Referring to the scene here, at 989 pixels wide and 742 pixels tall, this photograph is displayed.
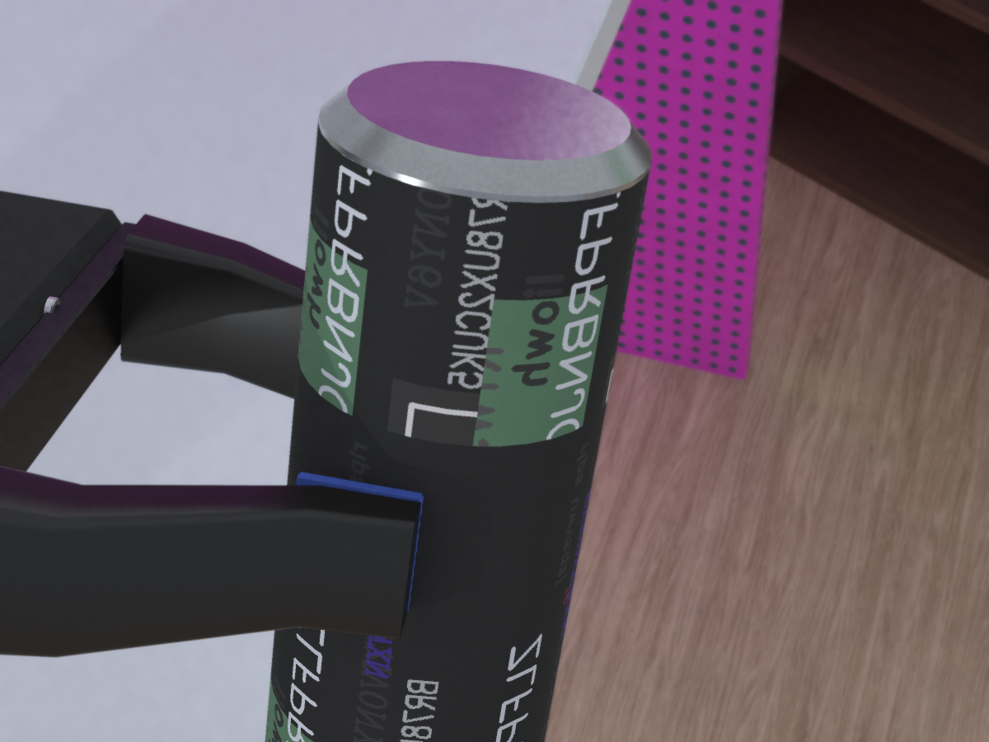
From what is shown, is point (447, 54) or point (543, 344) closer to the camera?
point (543, 344)

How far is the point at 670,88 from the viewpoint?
4.278ft

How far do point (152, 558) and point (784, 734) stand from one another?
116.5cm

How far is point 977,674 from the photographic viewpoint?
1369mm

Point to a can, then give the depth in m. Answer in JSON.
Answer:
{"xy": [459, 382], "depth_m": 0.255}

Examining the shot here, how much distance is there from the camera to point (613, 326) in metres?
0.268

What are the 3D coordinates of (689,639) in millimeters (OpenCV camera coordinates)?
(164, 226, 1405)

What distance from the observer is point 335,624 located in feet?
0.870

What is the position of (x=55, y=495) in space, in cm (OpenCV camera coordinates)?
(-6.5, 1.9, 24.7)

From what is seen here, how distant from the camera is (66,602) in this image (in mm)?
249

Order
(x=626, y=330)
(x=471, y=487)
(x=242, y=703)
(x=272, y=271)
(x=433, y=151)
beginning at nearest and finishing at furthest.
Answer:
(x=433, y=151) < (x=471, y=487) < (x=272, y=271) < (x=242, y=703) < (x=626, y=330)

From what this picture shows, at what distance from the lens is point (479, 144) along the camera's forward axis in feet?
0.810

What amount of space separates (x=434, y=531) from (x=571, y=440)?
2.6 cm

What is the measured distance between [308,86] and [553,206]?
1.628 feet

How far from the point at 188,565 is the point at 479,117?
8.2 cm

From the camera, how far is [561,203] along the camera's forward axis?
9.62 inches

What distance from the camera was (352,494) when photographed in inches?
10.30

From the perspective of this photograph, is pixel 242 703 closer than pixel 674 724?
Yes
